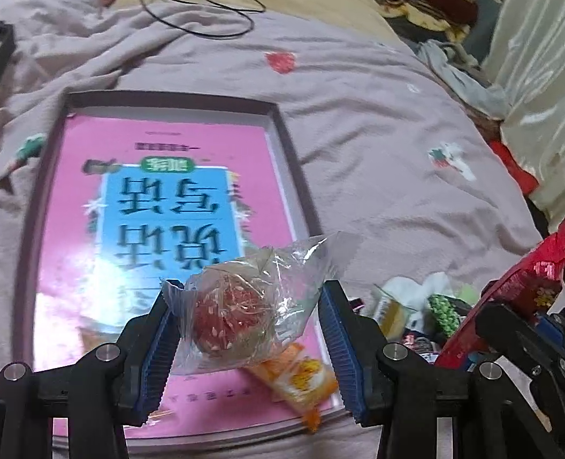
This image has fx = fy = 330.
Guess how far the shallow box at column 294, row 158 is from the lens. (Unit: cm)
30.6 cm.

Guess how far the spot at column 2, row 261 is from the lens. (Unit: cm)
18.4 cm.

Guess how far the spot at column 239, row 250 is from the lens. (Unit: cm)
26.5 cm.

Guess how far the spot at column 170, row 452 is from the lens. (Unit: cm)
16.6 cm.

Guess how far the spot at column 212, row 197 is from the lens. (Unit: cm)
28.3 cm.

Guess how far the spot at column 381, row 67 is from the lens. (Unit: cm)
56.8 cm.

